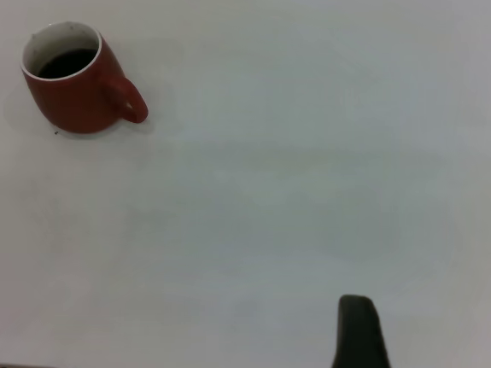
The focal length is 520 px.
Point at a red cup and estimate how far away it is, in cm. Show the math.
Pixel: (73, 99)
Edge pixels: (39, 109), (116, 59)
Span in pixels = sqrt((116 - 39)^2 + (109 - 59)^2) = 92 px
True span: about 9.7 cm
Distance from the camera = focal length * true span / span in pixels = 520 * 9.7 / 92 = 54.8 cm
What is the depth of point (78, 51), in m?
0.568
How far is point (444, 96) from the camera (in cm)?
60.0
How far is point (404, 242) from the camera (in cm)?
51.2
